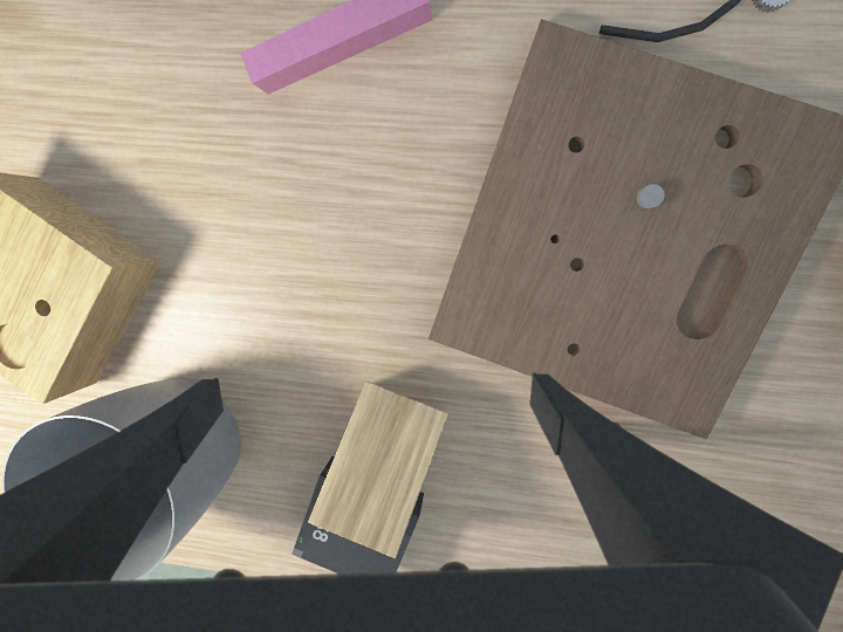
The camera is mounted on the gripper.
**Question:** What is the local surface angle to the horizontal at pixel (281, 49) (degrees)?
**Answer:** 0

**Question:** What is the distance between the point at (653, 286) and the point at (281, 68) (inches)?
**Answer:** 11.1

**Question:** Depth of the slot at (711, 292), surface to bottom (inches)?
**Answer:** 0.3

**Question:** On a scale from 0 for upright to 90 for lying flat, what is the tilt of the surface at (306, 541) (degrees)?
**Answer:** 90

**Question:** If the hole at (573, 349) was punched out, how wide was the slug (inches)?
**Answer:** 0.3

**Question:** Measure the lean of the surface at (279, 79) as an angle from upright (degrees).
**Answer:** 0

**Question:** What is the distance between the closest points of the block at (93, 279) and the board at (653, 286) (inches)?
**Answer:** 8.5

